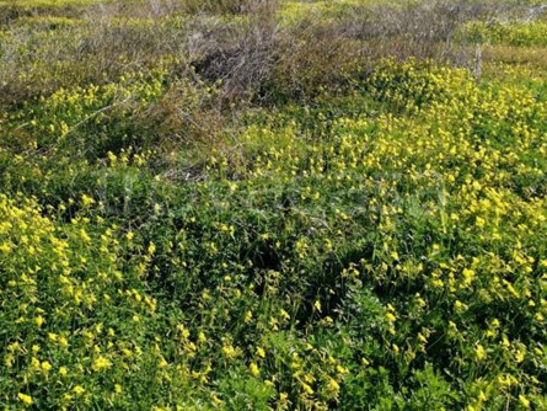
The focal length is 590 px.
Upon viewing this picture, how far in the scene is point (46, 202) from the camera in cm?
524

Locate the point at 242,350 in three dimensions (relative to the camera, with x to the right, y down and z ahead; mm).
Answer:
(-181, 850, 3472)

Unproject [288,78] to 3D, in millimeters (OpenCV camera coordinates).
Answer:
(212, -1831, 8388)

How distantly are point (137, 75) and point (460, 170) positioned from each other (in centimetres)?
487

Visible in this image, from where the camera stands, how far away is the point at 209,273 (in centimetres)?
410

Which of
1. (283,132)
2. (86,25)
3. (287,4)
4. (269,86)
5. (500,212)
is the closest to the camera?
(500,212)

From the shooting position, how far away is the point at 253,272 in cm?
431

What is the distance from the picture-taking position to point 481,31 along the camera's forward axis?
12803mm

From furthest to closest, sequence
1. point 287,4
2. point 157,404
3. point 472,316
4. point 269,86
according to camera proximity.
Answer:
point 287,4 > point 269,86 > point 472,316 > point 157,404

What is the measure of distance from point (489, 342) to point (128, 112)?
4921 millimetres

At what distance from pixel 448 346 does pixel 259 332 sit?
1114 millimetres

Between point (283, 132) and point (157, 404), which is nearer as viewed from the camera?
point (157, 404)

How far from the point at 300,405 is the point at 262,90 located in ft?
19.7

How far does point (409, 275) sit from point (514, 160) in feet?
8.10

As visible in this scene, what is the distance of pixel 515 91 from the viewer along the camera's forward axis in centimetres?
776

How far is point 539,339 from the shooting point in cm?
347

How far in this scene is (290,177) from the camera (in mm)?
5454

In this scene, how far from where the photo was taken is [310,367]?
324cm

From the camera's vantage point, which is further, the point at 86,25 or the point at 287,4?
the point at 287,4

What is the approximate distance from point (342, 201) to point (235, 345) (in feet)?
5.75

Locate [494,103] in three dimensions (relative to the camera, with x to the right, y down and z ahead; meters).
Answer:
(2.70, -1.24, 7.16)

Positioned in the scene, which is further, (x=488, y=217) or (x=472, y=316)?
(x=488, y=217)

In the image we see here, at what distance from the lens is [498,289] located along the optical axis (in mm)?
3592
